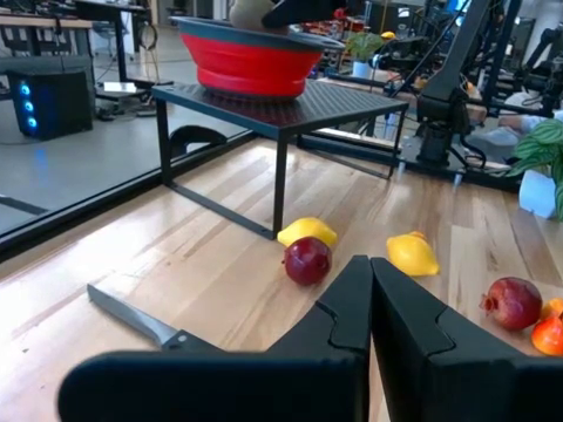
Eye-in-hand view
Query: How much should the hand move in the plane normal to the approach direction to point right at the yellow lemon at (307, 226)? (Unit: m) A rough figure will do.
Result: 0.04 m left and 0.10 m down.
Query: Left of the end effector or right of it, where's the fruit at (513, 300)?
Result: Right.
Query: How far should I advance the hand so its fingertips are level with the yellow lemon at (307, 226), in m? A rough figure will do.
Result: ~0.30 m.
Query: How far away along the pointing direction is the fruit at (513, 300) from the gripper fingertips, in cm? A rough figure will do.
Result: ~21 cm.
